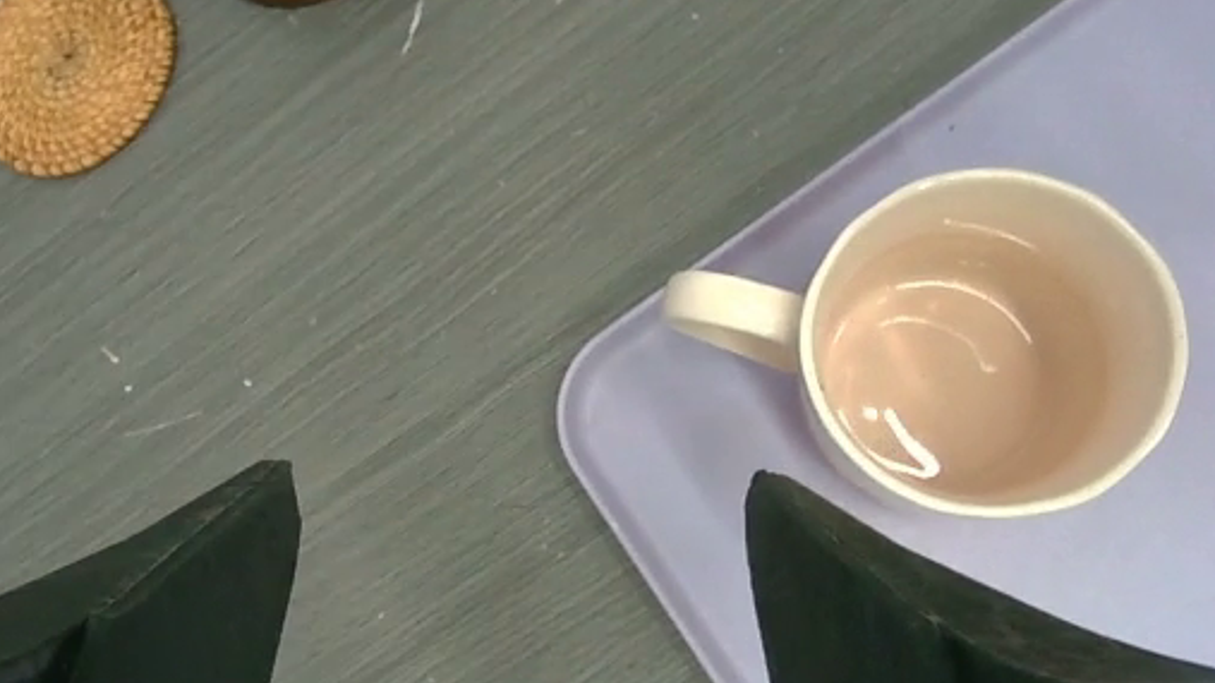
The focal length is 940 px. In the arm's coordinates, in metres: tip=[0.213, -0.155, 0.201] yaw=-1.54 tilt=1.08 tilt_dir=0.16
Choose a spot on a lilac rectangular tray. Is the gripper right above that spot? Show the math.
Lilac rectangular tray: pixel (1146, 94)
Spot straight below the gripper: (648, 519)
Offset right in the picture ≈ 0.169 m
Offset up in the picture ≈ 0.140 m
Picture right, in the arm's axes = (cos(yaw), sin(yaw)) = (cos(-1.54), sin(-1.54)) = (0.031, -1.000)
Picture up, in the arm's axes = (-sin(yaw), cos(yaw)) = (1.000, 0.031)
Move = offset right × picture right + offset up × picture up = 0.169 × (0.031, -1.000) + 0.140 × (1.000, 0.031) = (0.145, -0.165) m
Goal = tip + move = (0.213, -0.155) + (0.145, -0.165) = (0.358, -0.320) m
Distance to move = √(0.145² + (-0.165)²) = 0.220 m
Lined up (within 0.02 m)? 0.220 ≥ 0.02, so no
